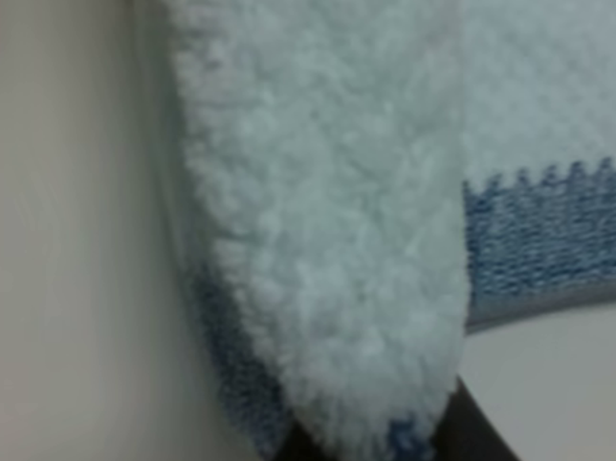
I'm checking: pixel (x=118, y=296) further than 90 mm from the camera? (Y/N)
Y.
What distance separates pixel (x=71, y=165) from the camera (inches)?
~8.7 in.
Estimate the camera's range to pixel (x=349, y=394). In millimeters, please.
~95 mm.
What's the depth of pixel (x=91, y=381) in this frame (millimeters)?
~236 mm.
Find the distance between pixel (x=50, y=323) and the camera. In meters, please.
~0.231 m.
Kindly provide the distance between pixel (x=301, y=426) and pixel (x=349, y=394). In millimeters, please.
~8 mm.
